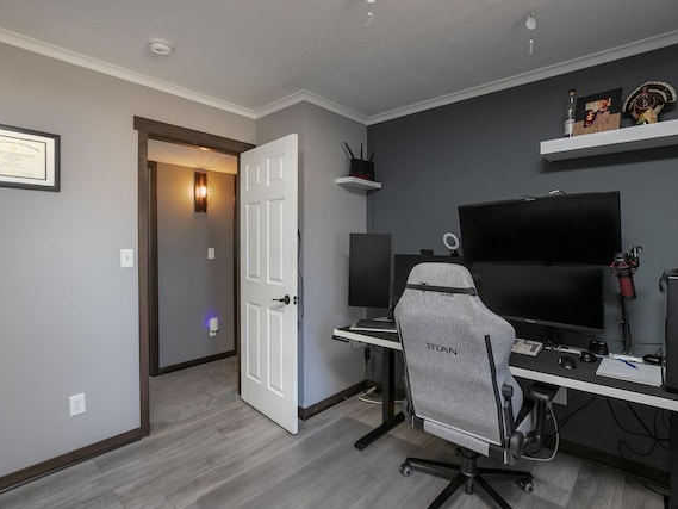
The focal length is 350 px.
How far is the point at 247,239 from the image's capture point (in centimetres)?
292

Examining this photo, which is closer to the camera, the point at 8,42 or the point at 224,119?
the point at 8,42

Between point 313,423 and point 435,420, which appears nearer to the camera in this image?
point 435,420

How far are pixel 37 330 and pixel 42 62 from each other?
1.57 meters

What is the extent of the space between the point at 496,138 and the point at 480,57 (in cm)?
61

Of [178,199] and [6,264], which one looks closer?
[6,264]

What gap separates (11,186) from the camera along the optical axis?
1.94 metres

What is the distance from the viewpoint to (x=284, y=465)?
217cm

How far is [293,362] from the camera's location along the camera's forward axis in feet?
8.08

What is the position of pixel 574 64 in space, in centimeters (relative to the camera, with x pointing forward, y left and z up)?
(221, -150, 121)

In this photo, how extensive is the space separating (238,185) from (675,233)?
3026 mm

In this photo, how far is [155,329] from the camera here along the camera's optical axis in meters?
3.66

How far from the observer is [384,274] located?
107 inches

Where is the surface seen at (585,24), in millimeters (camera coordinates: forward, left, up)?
(1825, -1299, 1211)

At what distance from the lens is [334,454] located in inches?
89.8

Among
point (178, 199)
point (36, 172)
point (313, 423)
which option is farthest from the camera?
point (178, 199)

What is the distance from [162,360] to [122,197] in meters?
2.08

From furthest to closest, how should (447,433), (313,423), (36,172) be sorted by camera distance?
(313,423), (36,172), (447,433)

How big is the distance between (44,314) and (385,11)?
254 cm

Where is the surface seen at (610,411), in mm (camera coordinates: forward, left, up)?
(2122, -1663, -962)

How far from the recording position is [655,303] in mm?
2000

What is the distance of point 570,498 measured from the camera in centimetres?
187

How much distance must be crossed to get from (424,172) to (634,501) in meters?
2.45
